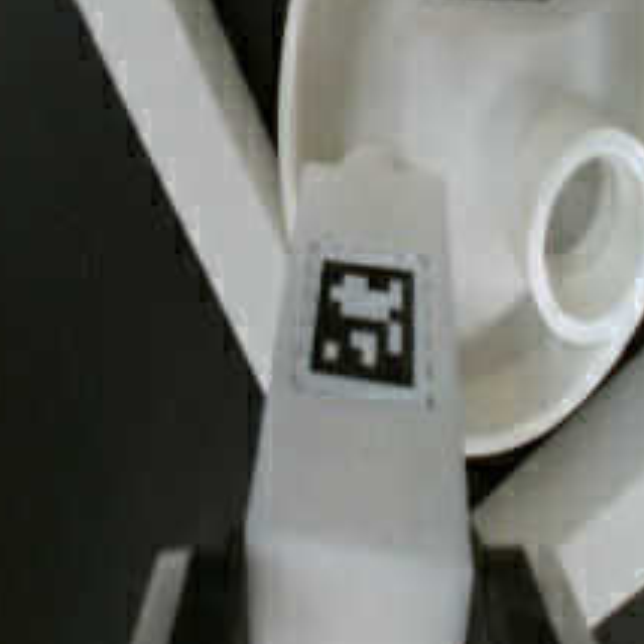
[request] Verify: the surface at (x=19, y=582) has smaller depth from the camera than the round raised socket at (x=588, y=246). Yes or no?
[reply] No.
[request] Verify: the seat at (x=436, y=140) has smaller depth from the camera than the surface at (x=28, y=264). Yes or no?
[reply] Yes.
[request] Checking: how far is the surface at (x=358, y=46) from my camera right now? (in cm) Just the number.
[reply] 14.0
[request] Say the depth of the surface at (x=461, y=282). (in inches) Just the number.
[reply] 6.0
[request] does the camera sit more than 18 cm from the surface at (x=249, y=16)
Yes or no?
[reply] No.
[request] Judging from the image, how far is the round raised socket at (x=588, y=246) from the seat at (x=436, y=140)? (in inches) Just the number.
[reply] 1.9
